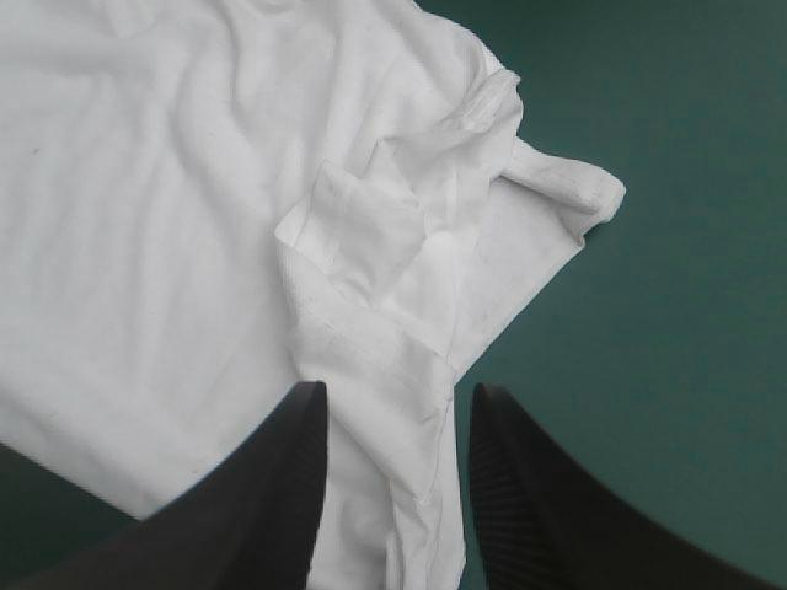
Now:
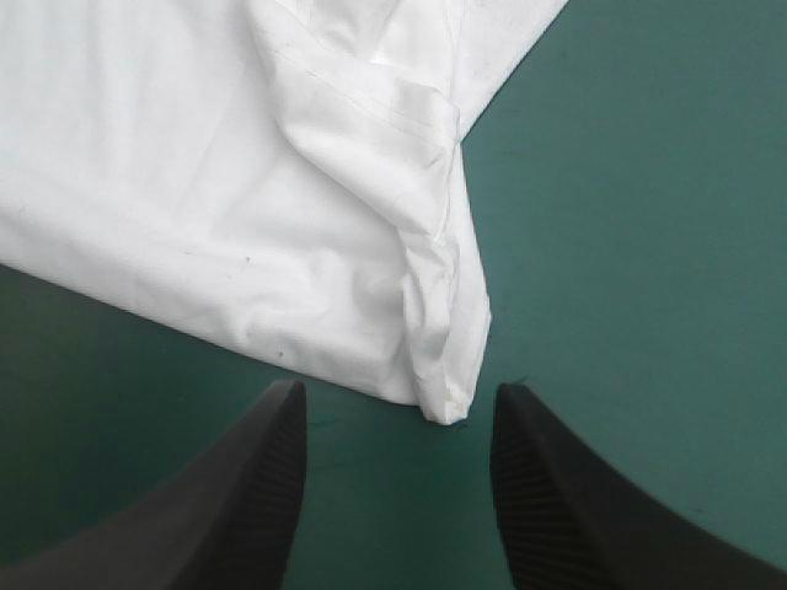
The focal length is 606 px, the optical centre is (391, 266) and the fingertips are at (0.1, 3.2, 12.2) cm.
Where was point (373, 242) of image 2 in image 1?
[365, 479]
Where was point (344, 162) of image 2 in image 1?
[348, 407]
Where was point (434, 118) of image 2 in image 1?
[433, 381]
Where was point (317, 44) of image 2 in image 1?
[336, 293]
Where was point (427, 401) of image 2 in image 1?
out of view
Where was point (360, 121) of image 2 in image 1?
[367, 367]
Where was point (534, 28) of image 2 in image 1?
[530, 290]
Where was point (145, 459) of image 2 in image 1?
out of view
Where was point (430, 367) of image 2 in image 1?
out of view
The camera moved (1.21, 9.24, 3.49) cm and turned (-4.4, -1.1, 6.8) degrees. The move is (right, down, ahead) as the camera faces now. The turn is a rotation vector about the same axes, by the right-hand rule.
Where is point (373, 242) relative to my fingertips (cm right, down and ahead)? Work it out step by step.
Match in image 1: (365, 479)
Lens distortion: small
Without the rotation = (365, 479) rotated by (4.4, 1.1, -6.8) degrees = (399, 429)
Disparity in y = 429 - 242 = 187 px
Pixels from centre = 429 - 266 = 163 px
Depth = (focal length · move down - pixels from centre · move ahead) / disparity = (606 · 9.24 - 163 · 3.49) / 187 = (5599.44 - 568.87) / 187 = 5030.57 / 187 = 26.9 cm
Right of the camera = (x - centre x) · depth / focal length = (373 - 391) · 26.9 / 606 = -0.8 cm
Down from the camera = (y - centre y) · depth / focal length = (242 - 266) · 26.9 / 606 = -1.1 cm
From the fingertips = (right, down, depth) - fingertips = (-0.8, -1.1, 26.9) - (0.1, 3.2, 12.2) = (-0.9, -4.3, 14.7) cm
Is that point where the fingertips would close? no
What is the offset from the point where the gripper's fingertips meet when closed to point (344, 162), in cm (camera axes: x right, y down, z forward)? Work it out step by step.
Match in image 1: (348, 407)
Lens distortion: small
Without the rotation = (348, 407) rotated by (4.4, 1.1, -6.8) degrees = (374, 362)
Disparity in y = 362 - 162 = 200 px
Pixels from centre = 362 - 266 = 96 px
Depth = (focal length · move down - pixels from centre · move ahead) / disparity = (606 · 9.24 - 96 · 3.49) / 200 = (5599.44 - 335.04) / 200 = 5264.4 / 200 = 26.3 cm
Right of the camera = (x - centre x) · depth / focal length = (344 - 391) · 26.3 / 606 = -2.0 cm
Down from the camera = (y - centre y) · depth / focal length = (162 - 266) · 26.3 / 606 = -4.5 cm
From the fingertips = (right, down, depth) - fingertips = (-2.0, -4.5, 26.3) - (0.1, 3.2, 12.2) = (-2.1, -7.7, 14.1) cm
Is that point where the fingertips would close? no
